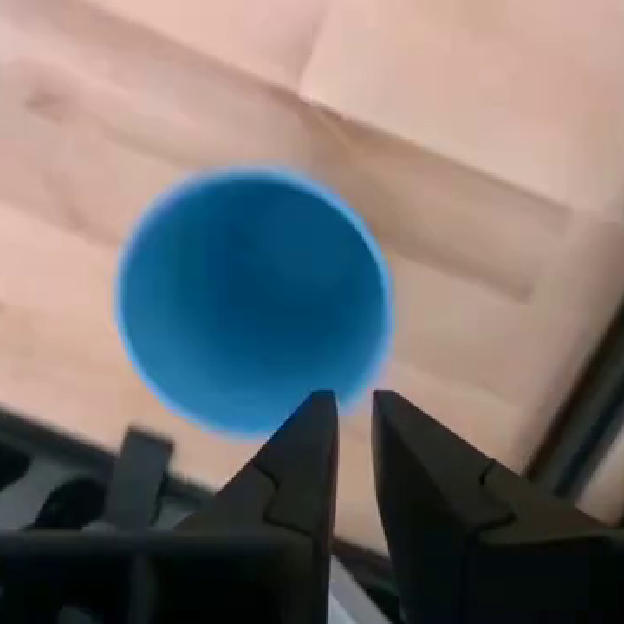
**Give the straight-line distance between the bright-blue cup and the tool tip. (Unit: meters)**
0.142 meters.

